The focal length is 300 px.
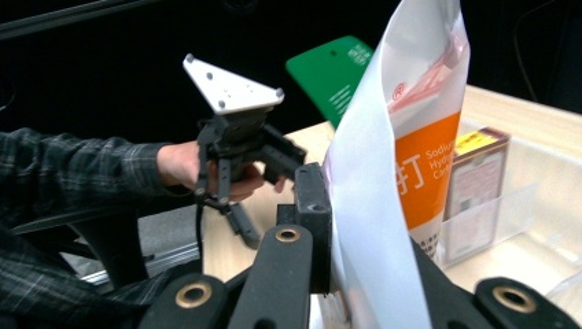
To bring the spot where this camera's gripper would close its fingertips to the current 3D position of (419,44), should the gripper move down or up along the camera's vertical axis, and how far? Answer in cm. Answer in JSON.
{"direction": "up", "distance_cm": 4.2}

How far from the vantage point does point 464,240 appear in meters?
0.28

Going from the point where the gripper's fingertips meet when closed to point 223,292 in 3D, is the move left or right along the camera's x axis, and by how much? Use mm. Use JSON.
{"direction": "left", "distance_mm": 22}

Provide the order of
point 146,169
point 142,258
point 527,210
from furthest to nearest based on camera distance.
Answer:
point 142,258 → point 146,169 → point 527,210

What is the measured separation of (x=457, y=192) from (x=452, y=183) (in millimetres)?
14

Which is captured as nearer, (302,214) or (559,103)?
(302,214)

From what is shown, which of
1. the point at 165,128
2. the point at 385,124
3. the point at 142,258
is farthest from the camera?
the point at 165,128

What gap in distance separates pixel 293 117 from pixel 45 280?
34.31 inches

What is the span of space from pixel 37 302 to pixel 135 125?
0.83 metres

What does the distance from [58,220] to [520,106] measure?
80.5cm

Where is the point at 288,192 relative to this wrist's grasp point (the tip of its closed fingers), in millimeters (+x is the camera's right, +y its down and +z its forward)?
(-11, 37, 346)

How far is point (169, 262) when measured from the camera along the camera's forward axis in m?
1.30

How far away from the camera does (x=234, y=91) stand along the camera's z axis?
27.1 cm

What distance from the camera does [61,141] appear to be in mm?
442

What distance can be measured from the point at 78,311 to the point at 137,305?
72mm

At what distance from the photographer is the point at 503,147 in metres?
0.24

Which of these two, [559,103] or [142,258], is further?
[559,103]

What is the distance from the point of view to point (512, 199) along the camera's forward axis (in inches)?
10.75

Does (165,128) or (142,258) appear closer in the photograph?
(142,258)

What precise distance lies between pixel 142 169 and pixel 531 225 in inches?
18.30

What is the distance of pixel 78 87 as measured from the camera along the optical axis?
932mm

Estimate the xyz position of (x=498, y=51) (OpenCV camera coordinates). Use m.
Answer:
(0.950, -0.516, 1.350)

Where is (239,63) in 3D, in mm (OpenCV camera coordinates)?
(-173, -341, 1009)

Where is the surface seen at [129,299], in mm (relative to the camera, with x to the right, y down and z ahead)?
(-213, 179, 392)

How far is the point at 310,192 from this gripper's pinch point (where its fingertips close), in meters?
0.02

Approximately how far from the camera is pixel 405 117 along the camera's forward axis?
0.09m

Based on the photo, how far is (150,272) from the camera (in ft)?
4.21
